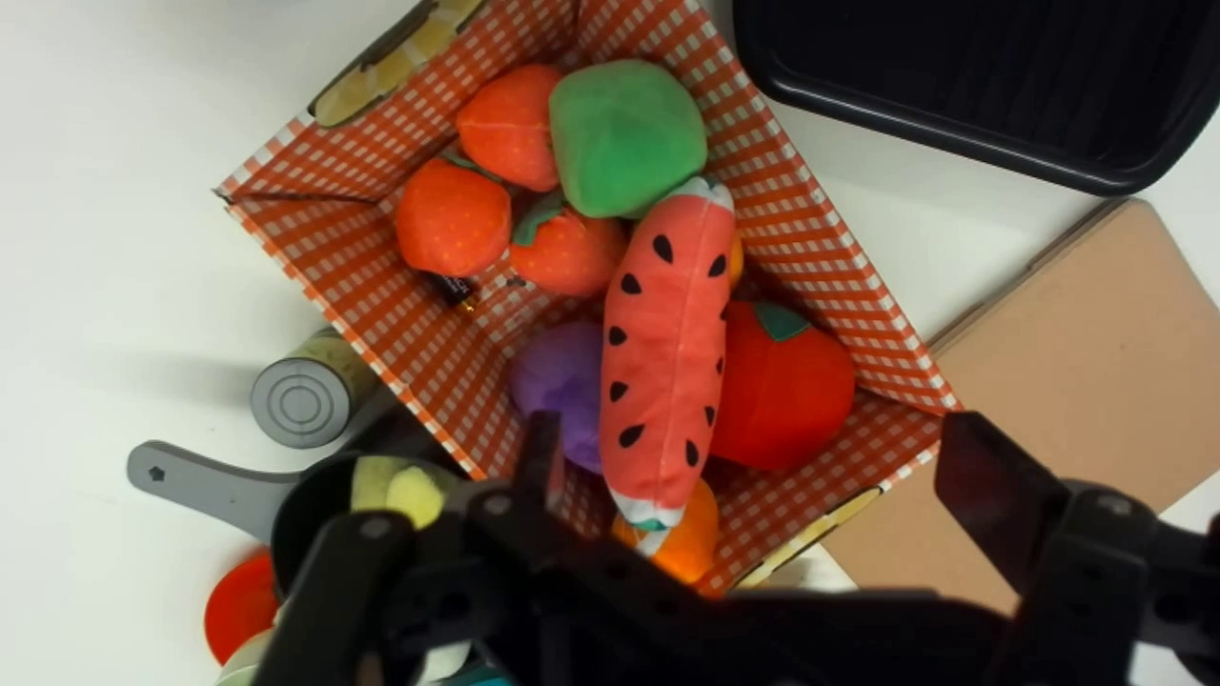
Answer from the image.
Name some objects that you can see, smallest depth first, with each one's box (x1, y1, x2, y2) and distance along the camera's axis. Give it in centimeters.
1. green plush toy: [550, 59, 707, 218], 26.6 cm
2. orange plush toy: [457, 65, 562, 192], 29.4 cm
3. orange plush toy: [711, 301, 855, 470], 29.8 cm
4. red checkered box: [219, 0, 957, 594], 29.8 cm
5. orange plush toy: [396, 158, 511, 277], 30.3 cm
6. orange plush toy: [612, 479, 719, 584], 30.6 cm
7. orange plush toy: [510, 192, 627, 297], 30.7 cm
8. black pan: [128, 412, 463, 598], 30.8 cm
9. tin can: [251, 328, 377, 449], 30.9 cm
10. purple plush toy: [510, 322, 602, 474], 31.7 cm
11. black tray: [734, 0, 1220, 196], 35.7 cm
12. brown cardboard box: [825, 200, 1220, 612], 39.1 cm

